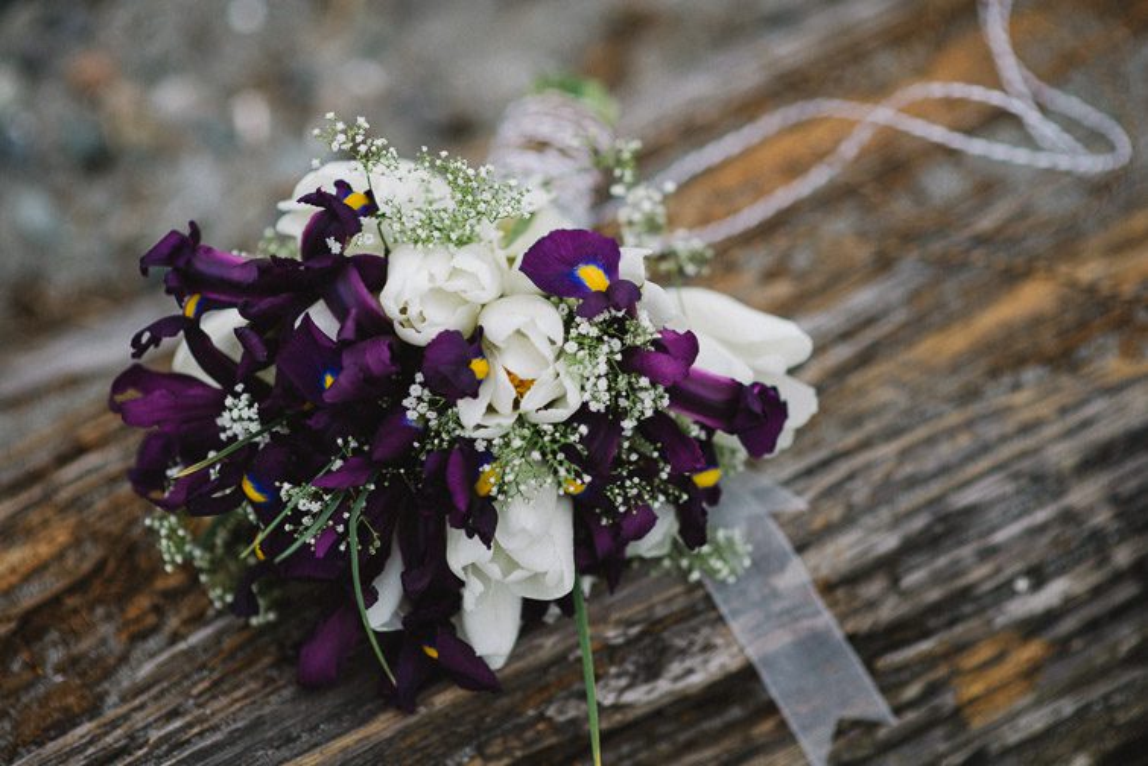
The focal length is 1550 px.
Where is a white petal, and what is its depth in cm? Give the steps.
Pixel: (742, 326)
Edges: (669, 292), (809, 353)
Size in the image = sqrt((809 - 669)**2 + (353 - 292)**2) = 153 px
Physical size ~ 5.8 cm
Distance = focal length * physical size / size in the image = 1550 * 5.8 / 153 = 58.8 cm
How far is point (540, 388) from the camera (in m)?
0.52
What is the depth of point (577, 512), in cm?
56.3
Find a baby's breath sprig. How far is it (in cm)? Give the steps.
Pixel: (429, 189)
Edges: (315, 136), (523, 216)
Size in the image = sqrt((523 - 315)**2 + (216 - 136)**2) = 223 px
Physical size ~ 7.8 cm
Distance = focal length * physical size / size in the image = 1550 * 7.8 / 223 = 54.2 cm
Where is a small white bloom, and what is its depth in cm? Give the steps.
Pixel: (513, 569)
Edges: (470, 645), (557, 491)
Size in the image = sqrt((557 - 470)**2 + (645 - 491)**2) = 177 px
Physical size ~ 6.2 cm
Distance = focal length * physical size / size in the image = 1550 * 6.2 / 177 = 54.3 cm
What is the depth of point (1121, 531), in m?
0.69
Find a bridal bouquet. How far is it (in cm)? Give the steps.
Pixel: (444, 408)
Edges: (134, 426), (809, 389)
Size in the image = sqrt((809 - 134)**2 + (426 - 389)**2) = 676 px
Physical size ~ 23.6 cm
Distance = focal length * physical size / size in the image = 1550 * 23.6 / 676 = 54.1 cm
